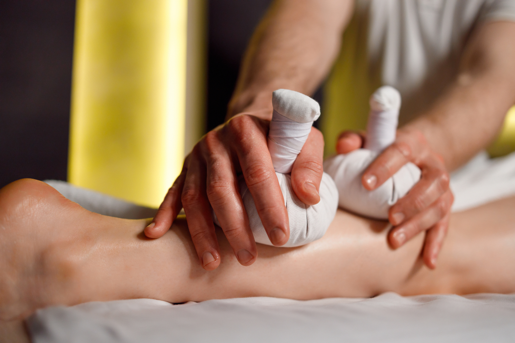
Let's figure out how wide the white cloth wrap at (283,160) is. 87 millimetres
